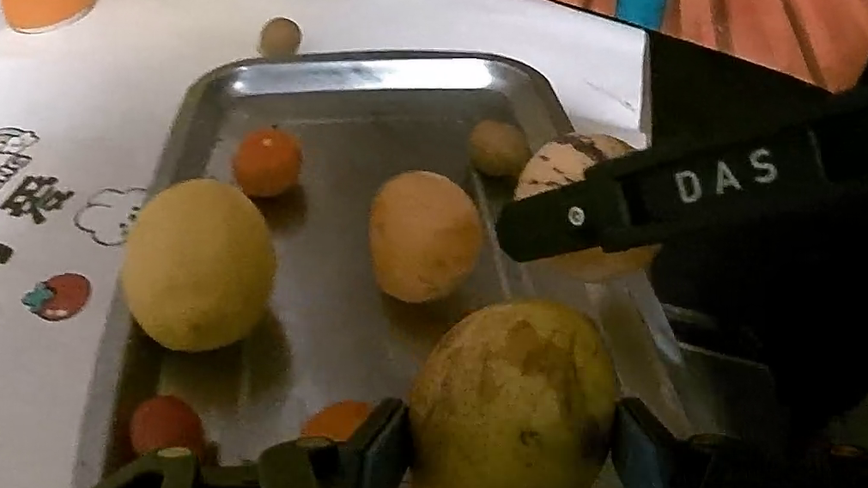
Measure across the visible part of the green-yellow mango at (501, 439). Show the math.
Actual size ≈ 4.3 cm
Edge pixels: (410, 416), (601, 464)
Size in the image = √((601 − 410)² + (464 − 416)²) = 197 px
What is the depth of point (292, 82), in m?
0.345
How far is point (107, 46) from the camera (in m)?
0.359
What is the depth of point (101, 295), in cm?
21.7
